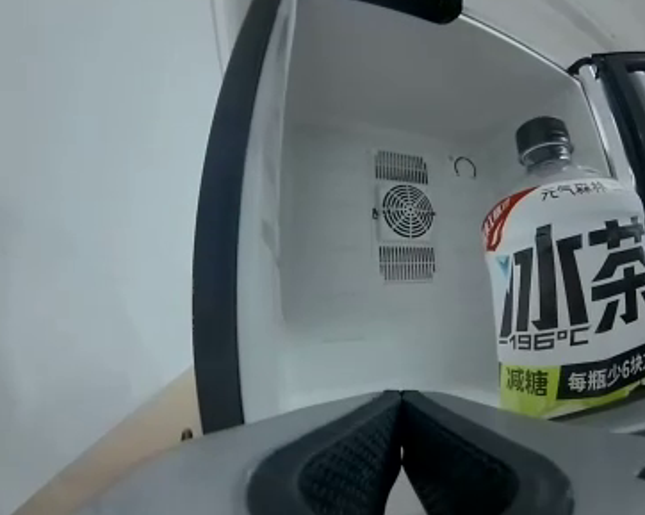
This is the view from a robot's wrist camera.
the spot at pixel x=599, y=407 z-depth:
6 cm.
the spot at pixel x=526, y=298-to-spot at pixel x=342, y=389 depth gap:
24 cm.
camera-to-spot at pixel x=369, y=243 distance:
36 cm.
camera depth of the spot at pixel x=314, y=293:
34 cm.
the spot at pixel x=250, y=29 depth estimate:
15 cm.
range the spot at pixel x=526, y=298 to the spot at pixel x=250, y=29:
22 cm.
